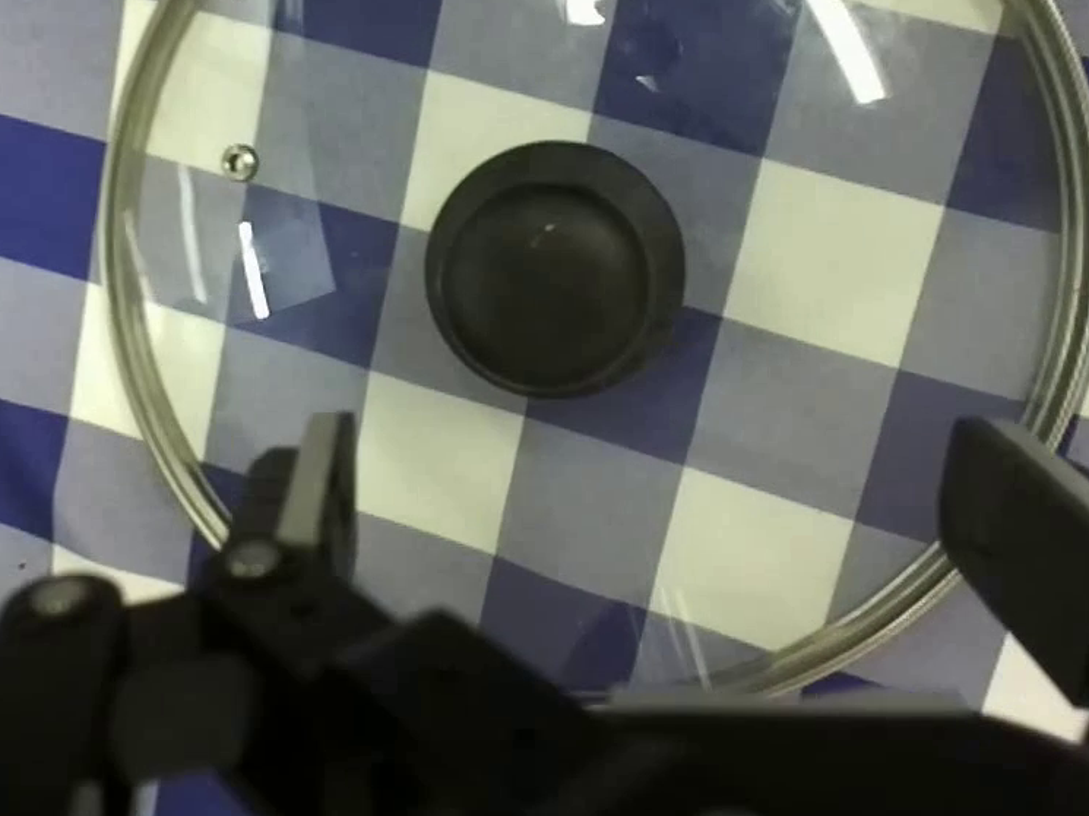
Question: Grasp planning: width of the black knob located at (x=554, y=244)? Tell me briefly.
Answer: Somewhere near 57 millimetres.

